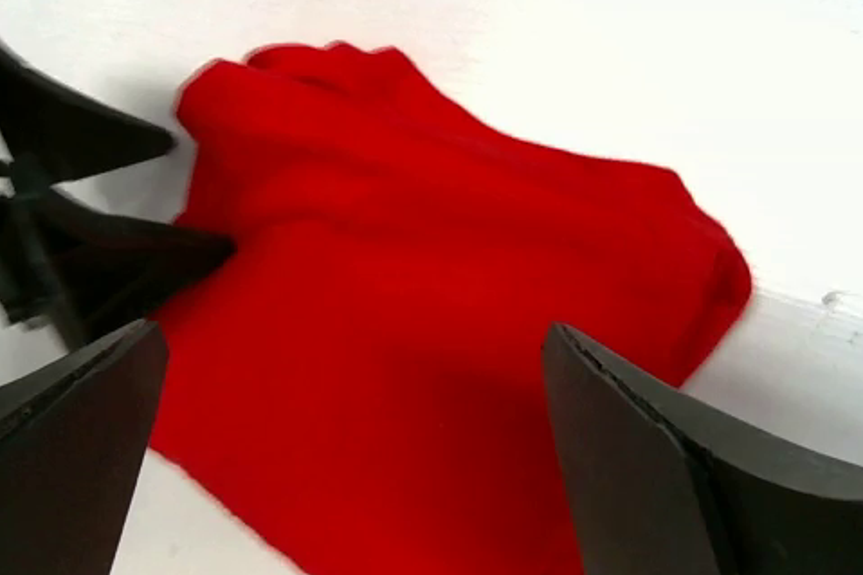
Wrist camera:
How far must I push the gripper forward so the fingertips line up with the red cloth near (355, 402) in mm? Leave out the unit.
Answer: 62
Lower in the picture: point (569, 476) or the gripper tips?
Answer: point (569, 476)
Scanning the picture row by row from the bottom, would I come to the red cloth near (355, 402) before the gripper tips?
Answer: yes
